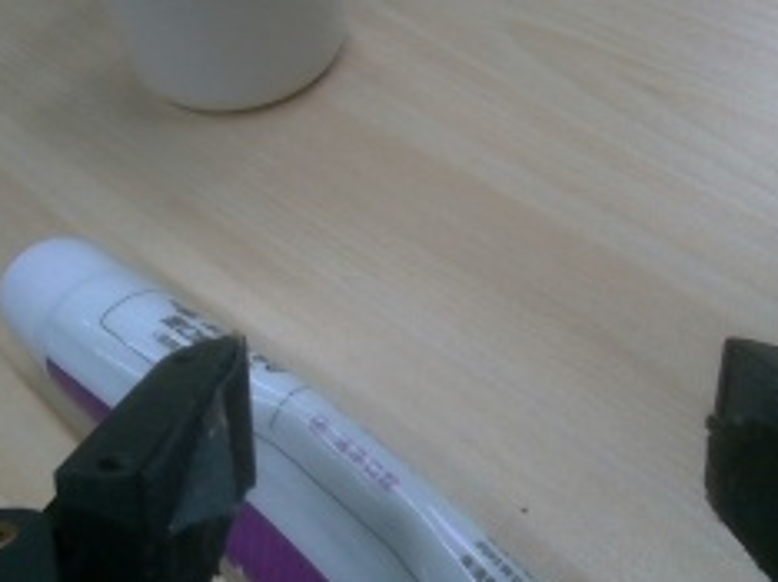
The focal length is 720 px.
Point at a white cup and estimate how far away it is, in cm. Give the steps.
Position in the image: (221, 1)
Opposite edges: (114, 21), (340, 21)
Size in the image = 340 − 114 = 226 px
Actual size ≈ 6.5 cm
Distance from the camera = focal length × actual size / size in the image = 720 × 6.5 / 226 = 20.7 cm
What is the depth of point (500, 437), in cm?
15.9
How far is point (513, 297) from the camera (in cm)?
17.9
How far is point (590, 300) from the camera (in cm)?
17.7
